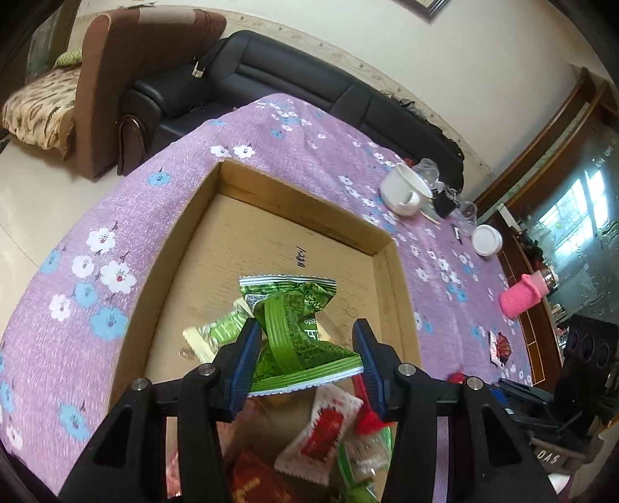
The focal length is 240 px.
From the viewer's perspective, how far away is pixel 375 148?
53.6 centimetres

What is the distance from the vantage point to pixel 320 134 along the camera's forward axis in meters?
0.43

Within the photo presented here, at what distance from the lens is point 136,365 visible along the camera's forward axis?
98 mm

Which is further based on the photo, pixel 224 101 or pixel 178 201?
pixel 224 101

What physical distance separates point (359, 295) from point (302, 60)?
4.592ft

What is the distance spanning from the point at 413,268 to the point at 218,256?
0.26 metres

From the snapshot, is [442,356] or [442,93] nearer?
[442,356]

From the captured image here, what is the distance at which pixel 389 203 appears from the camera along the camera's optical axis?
37.8cm

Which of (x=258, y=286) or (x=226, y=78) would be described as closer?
(x=258, y=286)

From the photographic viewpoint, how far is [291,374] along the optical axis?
92mm

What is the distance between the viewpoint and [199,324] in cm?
14.2

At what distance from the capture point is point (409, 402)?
0.06 m

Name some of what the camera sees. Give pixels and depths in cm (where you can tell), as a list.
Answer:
- open cardboard box (305, 204): 22.9 cm
- purple flowered cloth (96, 252)
- loose snack packet (499, 346): 32.9 cm
- crumpled green snack packet (293, 329): 10.3 cm
- white mug (402, 191): 34.5 cm
- black sofa (290, 77): 104.4 cm

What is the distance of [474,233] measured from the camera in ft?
1.76

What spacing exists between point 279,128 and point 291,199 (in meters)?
0.21

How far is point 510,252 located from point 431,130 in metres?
0.91

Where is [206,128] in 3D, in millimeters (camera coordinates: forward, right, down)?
(262, -134, -177)

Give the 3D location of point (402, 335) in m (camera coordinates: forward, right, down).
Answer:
(0.201, 0.087, 0.067)
